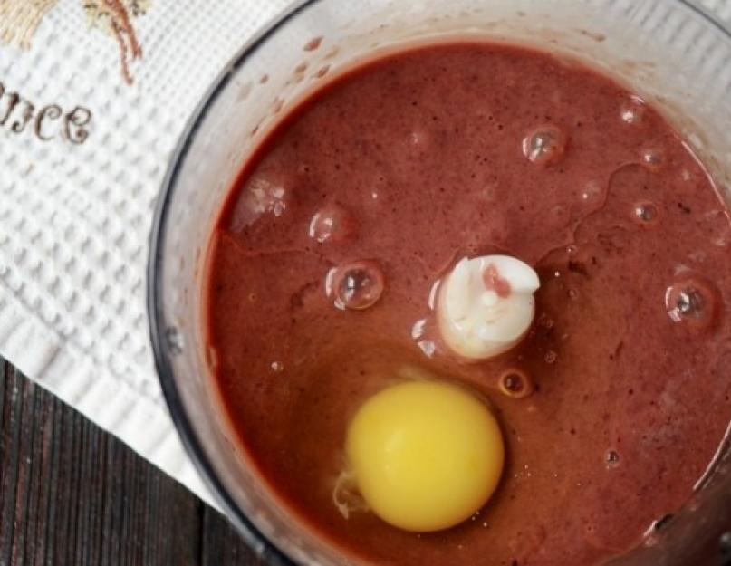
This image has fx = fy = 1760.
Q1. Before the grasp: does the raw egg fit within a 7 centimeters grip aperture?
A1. yes

